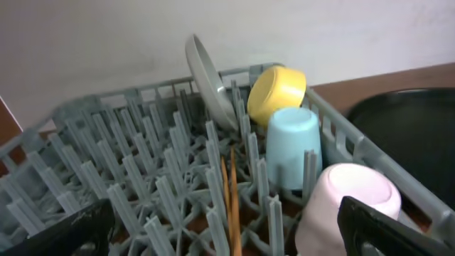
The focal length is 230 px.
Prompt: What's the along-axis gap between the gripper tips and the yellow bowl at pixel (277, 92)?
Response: about 27.4 cm

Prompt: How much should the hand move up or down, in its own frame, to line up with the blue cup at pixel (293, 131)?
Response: down 4.3 cm

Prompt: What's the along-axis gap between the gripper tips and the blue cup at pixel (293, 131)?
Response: about 15.9 cm

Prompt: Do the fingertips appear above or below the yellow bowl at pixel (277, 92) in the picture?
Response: below

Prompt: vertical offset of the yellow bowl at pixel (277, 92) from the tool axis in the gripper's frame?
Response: down 3.5 cm

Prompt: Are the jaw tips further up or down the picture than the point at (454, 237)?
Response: up

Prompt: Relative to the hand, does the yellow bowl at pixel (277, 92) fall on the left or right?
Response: right

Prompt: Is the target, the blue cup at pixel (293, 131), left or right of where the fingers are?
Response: right

